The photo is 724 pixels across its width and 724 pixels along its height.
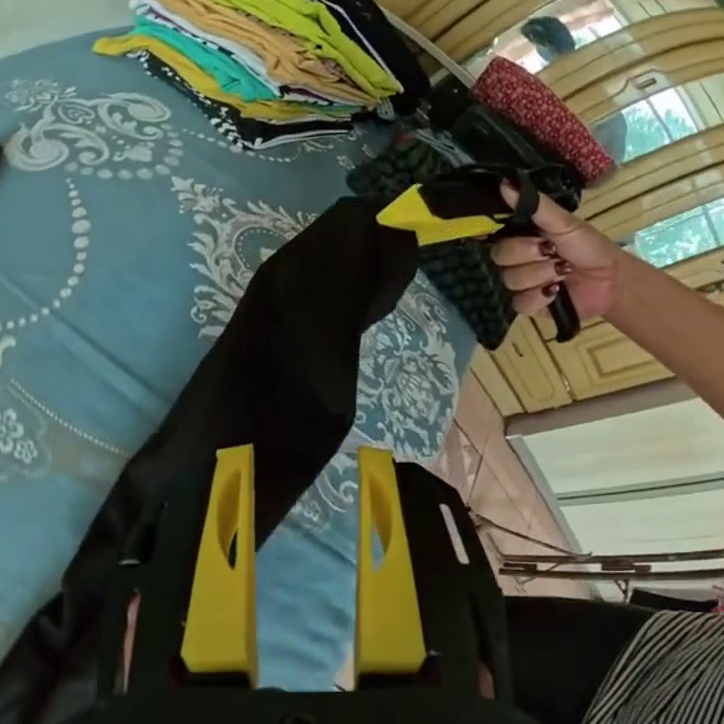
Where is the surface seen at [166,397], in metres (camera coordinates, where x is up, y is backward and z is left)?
(-0.027, -0.310, 0.191)

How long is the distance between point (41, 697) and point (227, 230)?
0.56 meters

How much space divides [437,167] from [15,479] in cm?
74.4

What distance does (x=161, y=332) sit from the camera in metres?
0.33

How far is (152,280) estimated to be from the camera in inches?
13.66

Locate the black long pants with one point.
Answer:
[271, 355]

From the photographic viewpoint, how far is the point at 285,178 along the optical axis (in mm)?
554

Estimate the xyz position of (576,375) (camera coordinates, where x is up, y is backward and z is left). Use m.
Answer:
(-0.004, -1.724, -1.137)

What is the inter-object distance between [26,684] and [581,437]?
230.7 cm

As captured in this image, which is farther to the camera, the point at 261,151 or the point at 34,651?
the point at 261,151

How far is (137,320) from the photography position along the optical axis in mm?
320

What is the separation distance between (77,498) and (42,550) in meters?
0.06

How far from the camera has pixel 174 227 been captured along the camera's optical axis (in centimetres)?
39.2

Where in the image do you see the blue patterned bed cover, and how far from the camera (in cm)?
(72, 266), 29.4 cm

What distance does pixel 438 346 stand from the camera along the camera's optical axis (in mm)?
625

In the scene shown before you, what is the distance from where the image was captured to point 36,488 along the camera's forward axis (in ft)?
0.66

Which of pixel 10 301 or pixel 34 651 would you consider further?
pixel 10 301

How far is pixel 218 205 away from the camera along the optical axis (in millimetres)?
447

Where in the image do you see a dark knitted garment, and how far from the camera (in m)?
[458, 279], 0.678 m

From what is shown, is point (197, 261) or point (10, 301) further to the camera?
point (197, 261)
